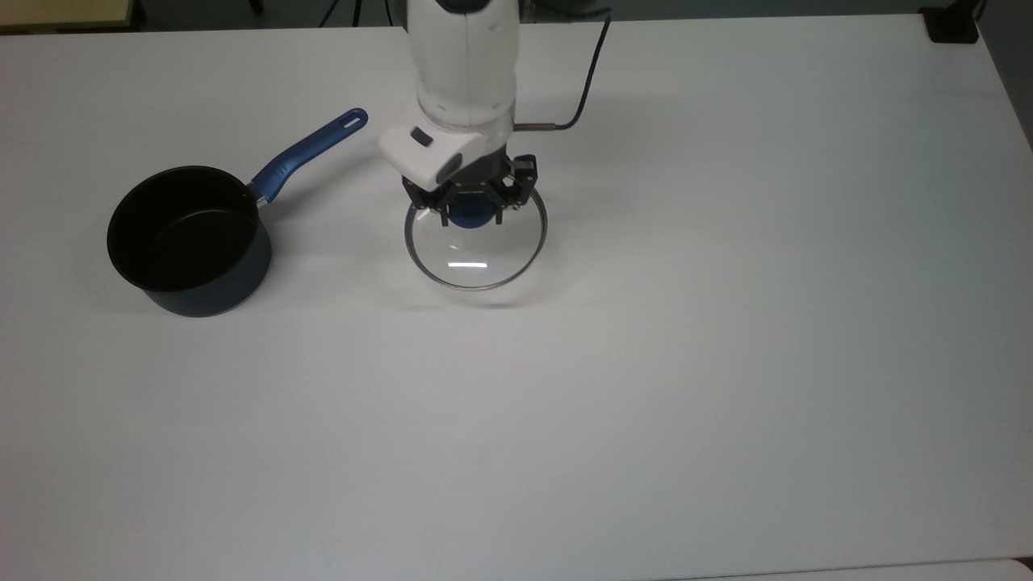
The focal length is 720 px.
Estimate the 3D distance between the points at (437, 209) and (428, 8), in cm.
29.9
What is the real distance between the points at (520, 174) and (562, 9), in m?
0.187
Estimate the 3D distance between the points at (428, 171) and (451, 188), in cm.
12.2
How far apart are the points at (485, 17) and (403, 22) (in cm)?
11.5
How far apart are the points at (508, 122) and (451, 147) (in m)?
0.058
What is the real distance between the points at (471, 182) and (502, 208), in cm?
10.1
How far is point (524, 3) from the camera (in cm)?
59.5
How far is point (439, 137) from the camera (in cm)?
61.2
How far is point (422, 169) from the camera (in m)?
0.610
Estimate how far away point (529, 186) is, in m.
0.752
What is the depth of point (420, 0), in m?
0.504
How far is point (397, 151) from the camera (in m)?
0.616
